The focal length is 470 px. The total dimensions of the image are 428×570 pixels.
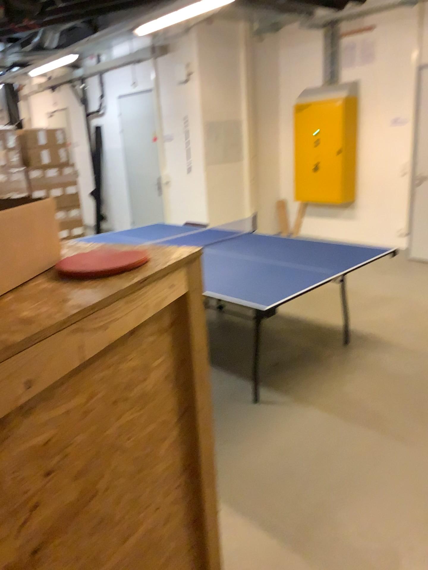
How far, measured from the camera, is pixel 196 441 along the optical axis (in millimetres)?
1002

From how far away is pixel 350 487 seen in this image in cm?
220

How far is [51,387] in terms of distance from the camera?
24.0 inches

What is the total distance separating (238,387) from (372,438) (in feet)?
2.98

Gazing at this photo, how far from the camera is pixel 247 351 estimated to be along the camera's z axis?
3643 mm

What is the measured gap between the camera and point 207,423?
40.6 inches

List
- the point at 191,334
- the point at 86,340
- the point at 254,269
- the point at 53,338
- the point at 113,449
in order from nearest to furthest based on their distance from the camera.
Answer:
the point at 53,338
the point at 86,340
the point at 113,449
the point at 191,334
the point at 254,269

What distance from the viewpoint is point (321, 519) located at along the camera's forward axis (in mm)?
2033

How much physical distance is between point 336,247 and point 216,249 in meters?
0.90

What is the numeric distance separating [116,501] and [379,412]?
231cm

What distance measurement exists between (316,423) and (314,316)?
1597 millimetres

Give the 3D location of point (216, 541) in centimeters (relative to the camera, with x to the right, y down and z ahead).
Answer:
(1, 62, 112)

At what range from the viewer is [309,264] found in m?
3.12

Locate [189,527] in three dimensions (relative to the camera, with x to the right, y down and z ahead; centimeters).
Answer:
(-5, 53, 101)

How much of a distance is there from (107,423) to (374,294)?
4.20 m

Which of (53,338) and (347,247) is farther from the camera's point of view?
(347,247)

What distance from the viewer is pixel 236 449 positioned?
2.50 m

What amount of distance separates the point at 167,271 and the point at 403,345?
10.2 ft

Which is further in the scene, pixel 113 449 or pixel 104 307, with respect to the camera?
pixel 113 449

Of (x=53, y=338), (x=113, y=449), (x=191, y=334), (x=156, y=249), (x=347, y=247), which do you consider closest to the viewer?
(x=53, y=338)

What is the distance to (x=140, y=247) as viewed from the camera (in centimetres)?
87

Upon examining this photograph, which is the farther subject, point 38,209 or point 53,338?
point 38,209

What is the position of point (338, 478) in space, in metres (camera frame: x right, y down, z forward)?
(0.60, 0.95, 2.26)
